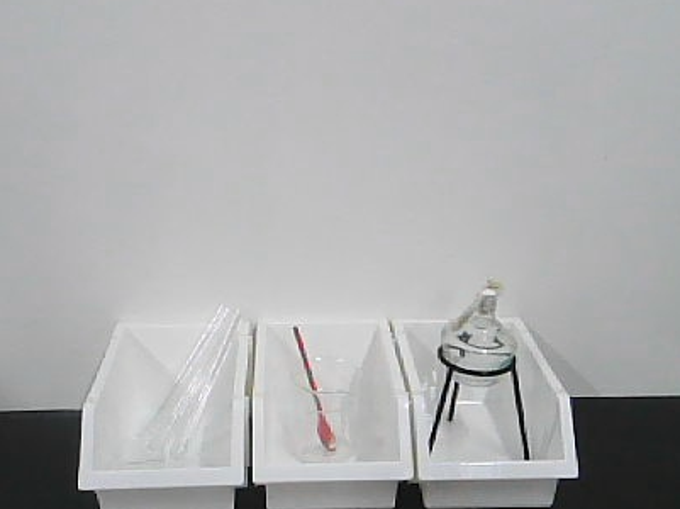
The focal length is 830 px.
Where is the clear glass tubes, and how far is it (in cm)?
(199, 384), 97.0 cm
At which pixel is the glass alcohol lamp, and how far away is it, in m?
(479, 330), 0.851 m
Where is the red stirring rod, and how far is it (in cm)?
(324, 426), 92.8 cm
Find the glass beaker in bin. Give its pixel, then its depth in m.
(323, 416), 0.927 m
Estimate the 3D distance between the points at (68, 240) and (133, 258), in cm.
7.3
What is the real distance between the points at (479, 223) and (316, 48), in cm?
26.2
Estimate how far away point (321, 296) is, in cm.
97.4
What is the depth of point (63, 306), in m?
0.959
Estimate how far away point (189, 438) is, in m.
0.924
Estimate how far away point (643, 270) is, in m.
0.986
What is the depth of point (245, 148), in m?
0.895
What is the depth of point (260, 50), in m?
0.857
